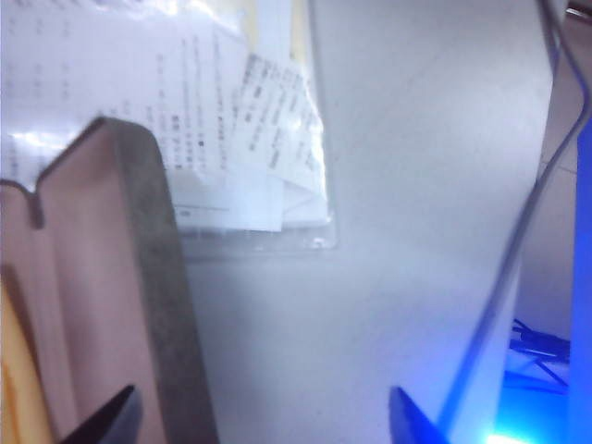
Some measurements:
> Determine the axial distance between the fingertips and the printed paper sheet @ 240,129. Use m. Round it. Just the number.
0.11
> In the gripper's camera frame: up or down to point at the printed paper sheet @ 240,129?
up
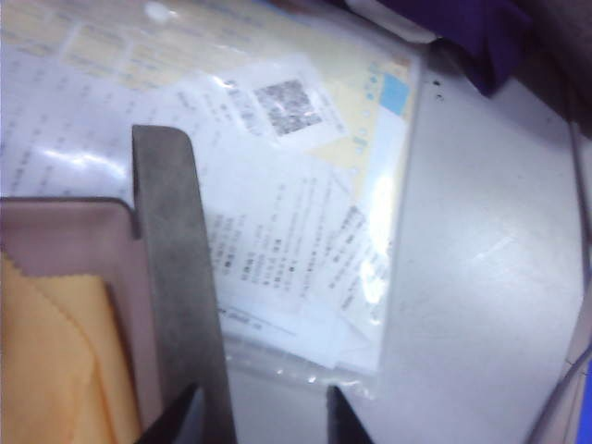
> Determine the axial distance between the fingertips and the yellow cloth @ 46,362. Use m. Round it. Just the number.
0.04
